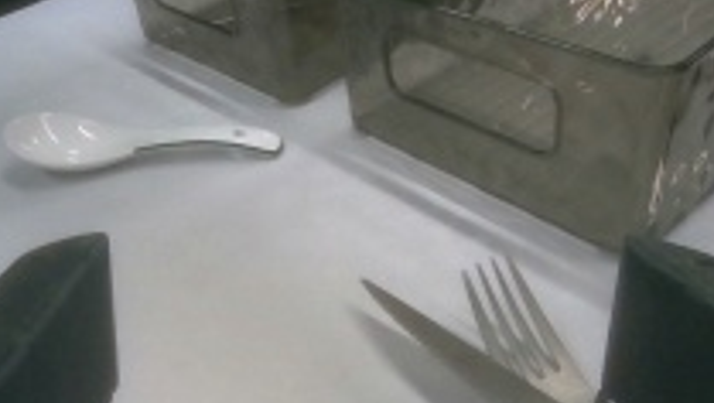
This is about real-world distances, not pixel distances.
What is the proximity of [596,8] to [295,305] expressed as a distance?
26.6 centimetres

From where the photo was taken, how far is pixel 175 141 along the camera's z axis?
1.170 feet

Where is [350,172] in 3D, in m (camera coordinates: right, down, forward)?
(-0.004, -0.013, 0.331)

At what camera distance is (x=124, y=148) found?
1.174 feet

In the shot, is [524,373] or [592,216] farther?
[592,216]

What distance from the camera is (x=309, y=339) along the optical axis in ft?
0.837

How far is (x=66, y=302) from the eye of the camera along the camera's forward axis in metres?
0.079

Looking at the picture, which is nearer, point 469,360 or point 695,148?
point 469,360

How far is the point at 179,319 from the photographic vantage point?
0.268 meters

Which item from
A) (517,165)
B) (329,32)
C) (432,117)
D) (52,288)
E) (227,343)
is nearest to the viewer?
(52,288)

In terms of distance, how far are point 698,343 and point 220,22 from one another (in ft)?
1.112

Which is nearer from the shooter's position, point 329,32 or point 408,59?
point 408,59

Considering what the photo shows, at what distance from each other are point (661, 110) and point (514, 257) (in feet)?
0.245

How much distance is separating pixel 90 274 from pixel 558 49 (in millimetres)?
191

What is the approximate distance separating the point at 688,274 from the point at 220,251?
22.8 centimetres

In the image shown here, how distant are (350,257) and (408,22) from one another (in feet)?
0.306

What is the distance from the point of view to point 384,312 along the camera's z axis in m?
0.262

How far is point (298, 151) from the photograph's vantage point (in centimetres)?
34.9

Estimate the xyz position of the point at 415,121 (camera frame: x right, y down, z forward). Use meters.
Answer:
(0.024, -0.034, 0.321)

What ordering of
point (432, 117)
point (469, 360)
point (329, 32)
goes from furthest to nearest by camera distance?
point (329, 32)
point (432, 117)
point (469, 360)

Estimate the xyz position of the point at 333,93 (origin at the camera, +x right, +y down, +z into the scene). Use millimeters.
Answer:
(-13, -55, 386)

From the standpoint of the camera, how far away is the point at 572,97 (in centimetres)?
24.9

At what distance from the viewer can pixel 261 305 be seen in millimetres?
270
